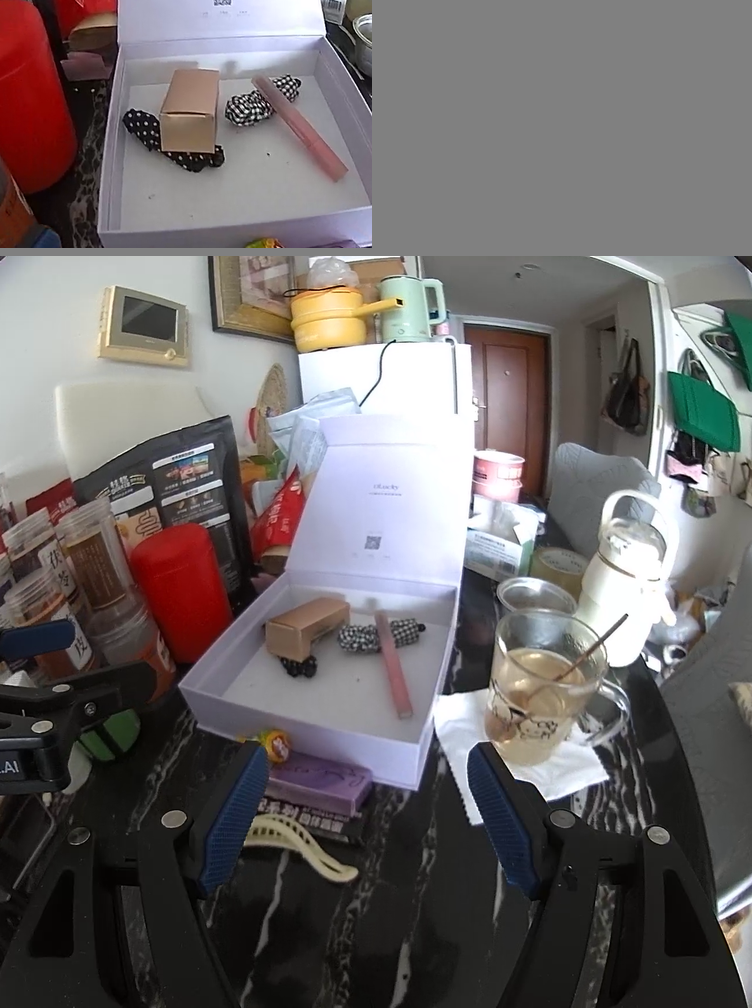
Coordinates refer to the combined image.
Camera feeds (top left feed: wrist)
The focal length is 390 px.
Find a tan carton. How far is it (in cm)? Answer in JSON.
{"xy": [189, 109], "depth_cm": 30.9}
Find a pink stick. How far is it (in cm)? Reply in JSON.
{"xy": [308, 129], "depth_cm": 34.6}
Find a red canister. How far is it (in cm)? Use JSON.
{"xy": [7, 87], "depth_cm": 24.6}
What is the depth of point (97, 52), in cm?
42.0
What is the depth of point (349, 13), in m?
0.548
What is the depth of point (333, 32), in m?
0.527
